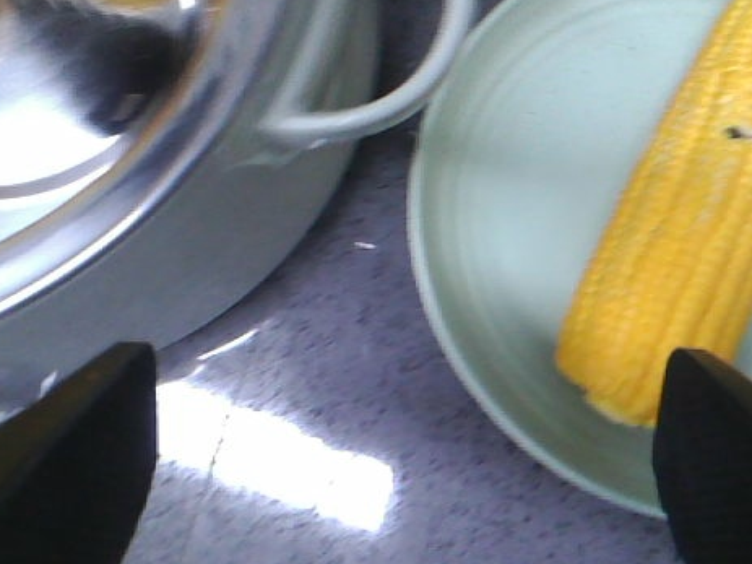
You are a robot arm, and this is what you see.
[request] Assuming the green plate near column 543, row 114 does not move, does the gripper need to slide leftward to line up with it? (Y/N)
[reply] N
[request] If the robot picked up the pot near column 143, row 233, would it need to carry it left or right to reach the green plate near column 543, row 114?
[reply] right
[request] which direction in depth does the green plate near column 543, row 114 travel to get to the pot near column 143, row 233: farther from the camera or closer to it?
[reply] closer
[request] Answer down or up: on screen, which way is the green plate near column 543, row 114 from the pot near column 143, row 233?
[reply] up
